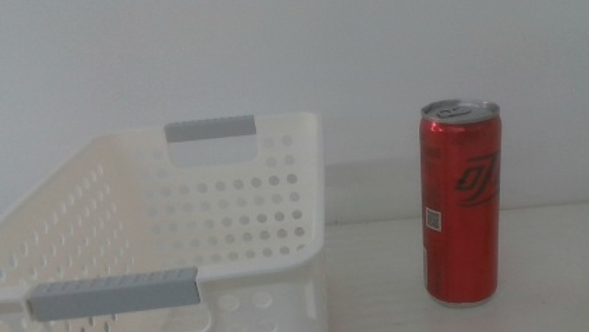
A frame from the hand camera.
<question>Looking at the red can @ 461,122, how wide is it?
(A) 1 centimetre (B) 2 centimetres (C) 12 centimetres (D) 5 centimetres</question>
<answer>D</answer>
<question>Measure longest side of the red can @ 461,122.
(A) 8 centimetres (B) 28 centimetres (C) 15 centimetres</question>
<answer>C</answer>
